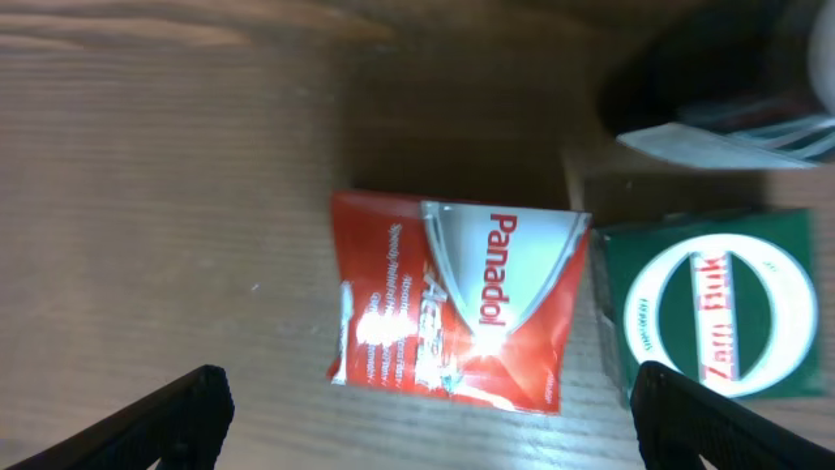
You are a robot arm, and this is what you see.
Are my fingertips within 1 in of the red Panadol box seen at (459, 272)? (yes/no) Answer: No.
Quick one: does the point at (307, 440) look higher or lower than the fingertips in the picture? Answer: Lower.
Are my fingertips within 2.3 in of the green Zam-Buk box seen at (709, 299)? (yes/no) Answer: No.
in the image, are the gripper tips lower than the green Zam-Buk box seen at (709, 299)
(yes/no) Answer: Yes.
